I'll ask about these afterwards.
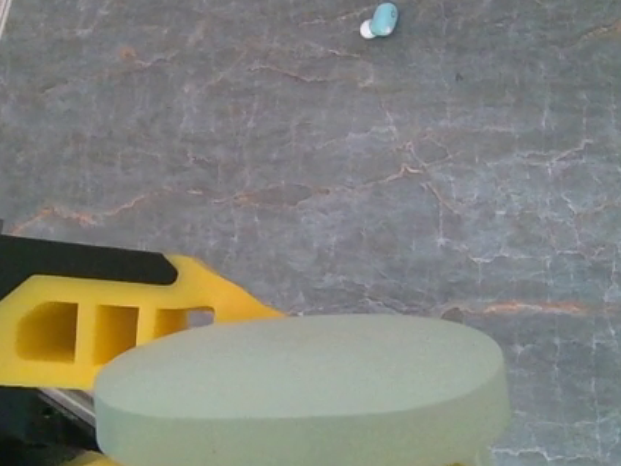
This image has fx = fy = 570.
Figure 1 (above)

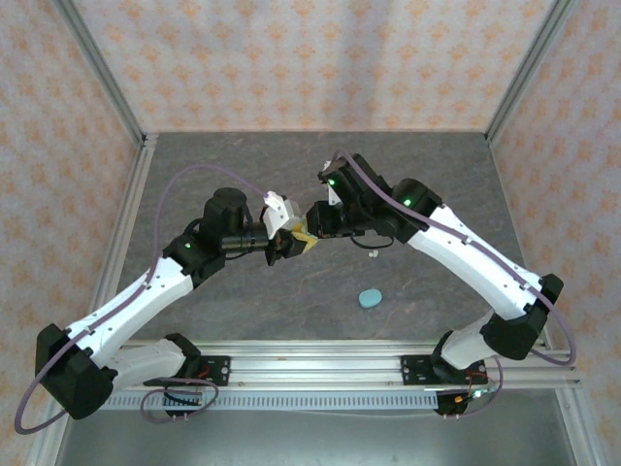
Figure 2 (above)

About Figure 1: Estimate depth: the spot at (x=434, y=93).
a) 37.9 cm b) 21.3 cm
a)
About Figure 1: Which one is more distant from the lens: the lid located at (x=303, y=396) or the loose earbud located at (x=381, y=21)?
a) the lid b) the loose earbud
b)
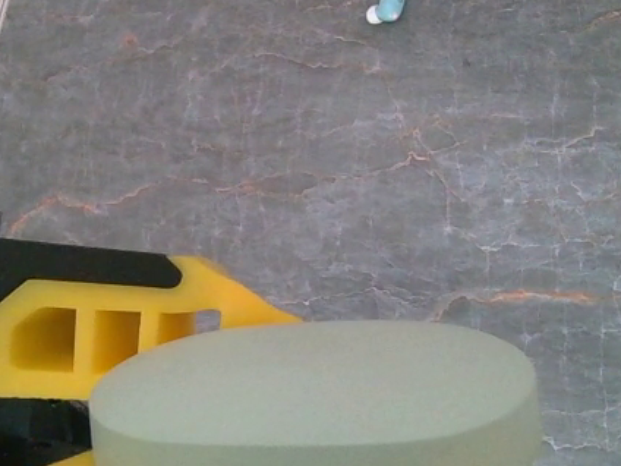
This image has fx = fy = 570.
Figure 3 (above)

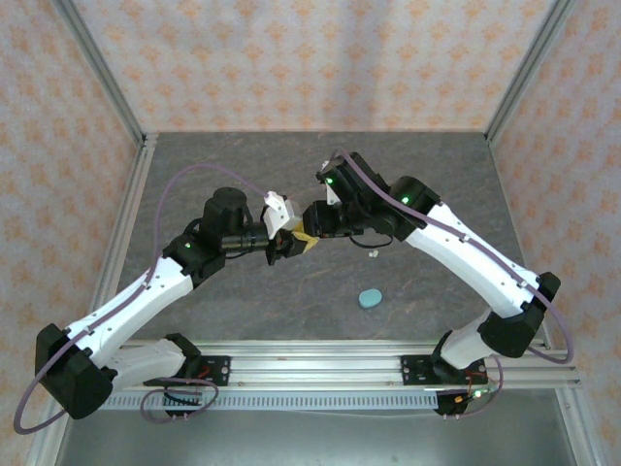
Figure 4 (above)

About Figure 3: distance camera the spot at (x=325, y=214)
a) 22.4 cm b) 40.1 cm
b)
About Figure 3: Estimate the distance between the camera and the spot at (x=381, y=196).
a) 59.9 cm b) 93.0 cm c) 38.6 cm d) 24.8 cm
c)
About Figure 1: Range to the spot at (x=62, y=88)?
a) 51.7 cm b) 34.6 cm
a)
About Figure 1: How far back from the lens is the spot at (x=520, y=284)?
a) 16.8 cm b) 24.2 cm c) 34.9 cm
c)
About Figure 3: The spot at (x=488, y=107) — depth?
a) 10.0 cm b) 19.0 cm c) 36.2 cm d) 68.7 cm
c)
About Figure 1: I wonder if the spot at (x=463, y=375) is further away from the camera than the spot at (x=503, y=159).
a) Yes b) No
b)
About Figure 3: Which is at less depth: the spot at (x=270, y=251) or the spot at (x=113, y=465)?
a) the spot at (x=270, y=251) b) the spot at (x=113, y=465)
b)
